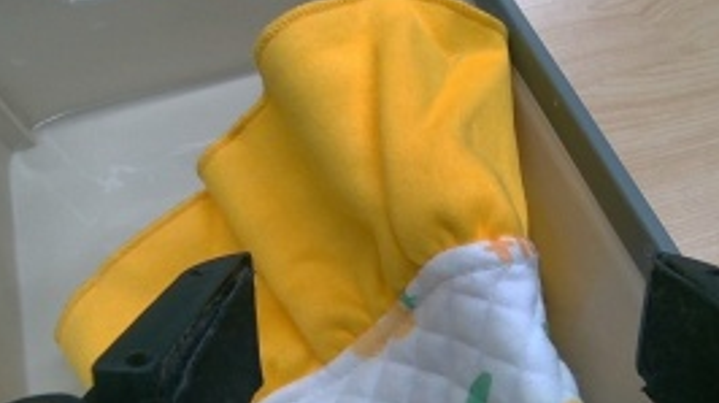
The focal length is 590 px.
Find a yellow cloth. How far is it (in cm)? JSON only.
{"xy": [363, 169], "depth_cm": 14.4}
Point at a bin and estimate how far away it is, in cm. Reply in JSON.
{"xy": [25, 106], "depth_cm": 24.1}
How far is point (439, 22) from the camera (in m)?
0.16
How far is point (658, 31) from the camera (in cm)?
29.8
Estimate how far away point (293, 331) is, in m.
0.17
